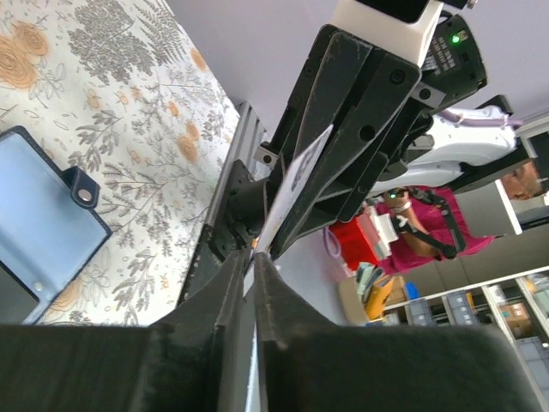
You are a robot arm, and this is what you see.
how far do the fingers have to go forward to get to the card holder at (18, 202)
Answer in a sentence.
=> To be level with the card holder at (18, 202), the gripper must still advance 2.9 inches.
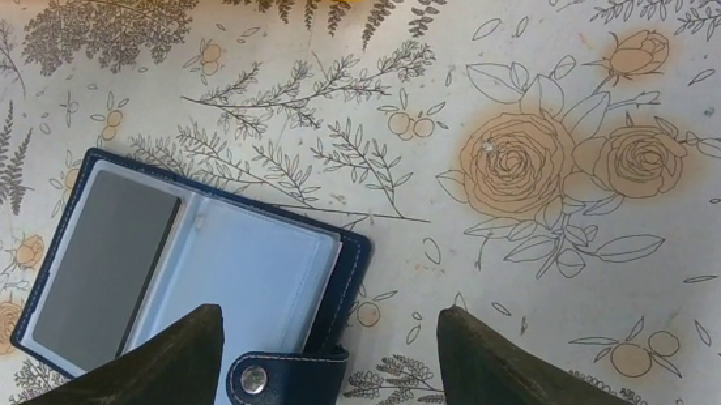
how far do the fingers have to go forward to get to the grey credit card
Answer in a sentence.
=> To be level with the grey credit card, the gripper must still advance 3.2 inches.
